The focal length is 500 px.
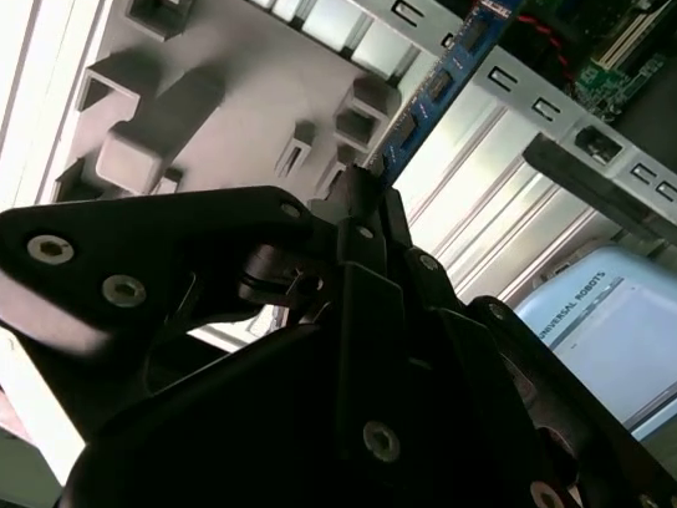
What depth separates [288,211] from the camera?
11.4 cm

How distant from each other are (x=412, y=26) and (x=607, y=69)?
210 mm

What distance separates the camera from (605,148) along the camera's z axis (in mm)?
199

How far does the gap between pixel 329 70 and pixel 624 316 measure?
32.5cm

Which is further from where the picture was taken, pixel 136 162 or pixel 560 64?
pixel 136 162

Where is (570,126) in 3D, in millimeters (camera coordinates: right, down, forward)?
(92, -51, 195)

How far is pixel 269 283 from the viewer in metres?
0.113

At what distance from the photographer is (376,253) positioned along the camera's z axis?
120mm

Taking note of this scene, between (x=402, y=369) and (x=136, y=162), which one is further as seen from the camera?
(x=136, y=162)

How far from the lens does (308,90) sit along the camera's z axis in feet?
1.156

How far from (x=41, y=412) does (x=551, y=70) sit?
21.1 centimetres

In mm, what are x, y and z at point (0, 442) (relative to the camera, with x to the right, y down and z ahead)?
(-1243, 693, 1802)

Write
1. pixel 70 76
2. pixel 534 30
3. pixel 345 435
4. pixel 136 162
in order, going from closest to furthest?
pixel 345 435
pixel 534 30
pixel 136 162
pixel 70 76

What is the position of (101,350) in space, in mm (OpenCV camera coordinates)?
(-34, 14, 70)

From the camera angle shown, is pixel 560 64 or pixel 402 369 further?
pixel 560 64

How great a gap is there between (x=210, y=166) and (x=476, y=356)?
1.090 feet

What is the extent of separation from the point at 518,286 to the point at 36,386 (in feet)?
1.418

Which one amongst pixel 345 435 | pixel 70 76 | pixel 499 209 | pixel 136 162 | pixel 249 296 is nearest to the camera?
pixel 345 435

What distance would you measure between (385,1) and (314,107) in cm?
19.3

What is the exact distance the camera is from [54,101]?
1.203 ft

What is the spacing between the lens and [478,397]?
83 mm

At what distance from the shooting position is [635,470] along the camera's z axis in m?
0.092

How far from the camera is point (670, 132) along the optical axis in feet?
0.988
